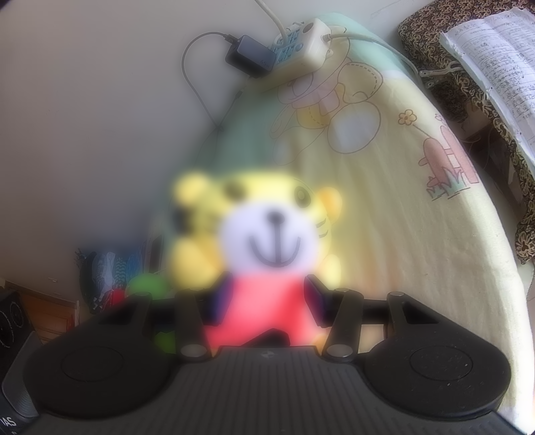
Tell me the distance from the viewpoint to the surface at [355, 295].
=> 3.6 inches.
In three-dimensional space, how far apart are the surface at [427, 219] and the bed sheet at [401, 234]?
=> 0.9 inches.
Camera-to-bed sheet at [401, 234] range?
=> 6.6 inches.
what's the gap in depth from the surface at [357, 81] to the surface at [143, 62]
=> 5.8 inches.
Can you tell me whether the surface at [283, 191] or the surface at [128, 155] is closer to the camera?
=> The surface at [283, 191].
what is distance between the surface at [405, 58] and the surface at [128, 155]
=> 26.4 inches.
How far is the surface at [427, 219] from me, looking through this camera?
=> 6.1 inches.
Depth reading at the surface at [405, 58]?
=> 10.8 inches.
